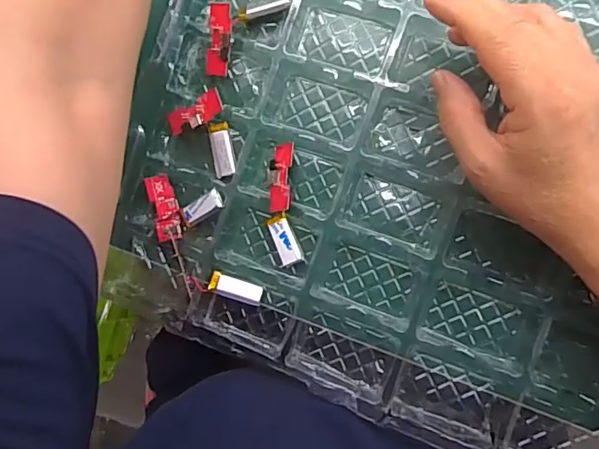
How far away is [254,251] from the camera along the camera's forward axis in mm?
331

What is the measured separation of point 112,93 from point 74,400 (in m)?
0.143

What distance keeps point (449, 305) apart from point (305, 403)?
104mm

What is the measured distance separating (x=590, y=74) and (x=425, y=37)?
109 mm

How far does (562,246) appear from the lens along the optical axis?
0.812 feet

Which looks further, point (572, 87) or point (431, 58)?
point (431, 58)

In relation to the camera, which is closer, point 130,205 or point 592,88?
point 592,88

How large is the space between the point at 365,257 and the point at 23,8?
0.722 ft

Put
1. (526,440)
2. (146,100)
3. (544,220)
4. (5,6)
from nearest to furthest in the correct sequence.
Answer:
(5,6) < (544,220) < (526,440) < (146,100)

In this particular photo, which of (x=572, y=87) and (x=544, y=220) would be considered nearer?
(x=572, y=87)

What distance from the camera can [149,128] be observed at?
1.084 feet

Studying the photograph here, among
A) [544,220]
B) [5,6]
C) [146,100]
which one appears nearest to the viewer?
[5,6]

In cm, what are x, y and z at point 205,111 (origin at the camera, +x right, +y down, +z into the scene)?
(-6.0, -7.2, 32.1)

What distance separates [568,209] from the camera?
0.768 feet

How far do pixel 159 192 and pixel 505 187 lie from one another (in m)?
0.214

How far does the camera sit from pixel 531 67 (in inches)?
8.61

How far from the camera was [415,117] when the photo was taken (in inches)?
12.28

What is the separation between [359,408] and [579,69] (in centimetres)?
20.8

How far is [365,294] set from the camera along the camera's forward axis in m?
0.315

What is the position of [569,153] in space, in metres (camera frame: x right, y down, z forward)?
(0.117, -0.031, 0.222)

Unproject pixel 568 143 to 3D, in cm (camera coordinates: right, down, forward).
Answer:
(11.6, -3.5, 22.0)

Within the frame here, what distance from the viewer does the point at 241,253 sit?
333 millimetres

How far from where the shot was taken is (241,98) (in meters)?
0.329
